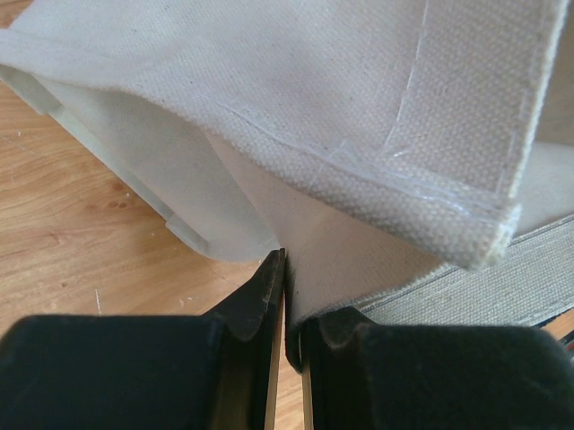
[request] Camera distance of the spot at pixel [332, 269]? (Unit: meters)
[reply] 0.092 m
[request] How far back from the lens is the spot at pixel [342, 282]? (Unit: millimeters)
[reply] 87 mm
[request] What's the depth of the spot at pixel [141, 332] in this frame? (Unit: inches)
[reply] 1.3 in
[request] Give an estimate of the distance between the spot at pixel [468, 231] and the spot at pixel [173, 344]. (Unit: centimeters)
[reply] 5.1 cm
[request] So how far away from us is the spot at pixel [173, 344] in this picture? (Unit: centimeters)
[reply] 3.2 cm
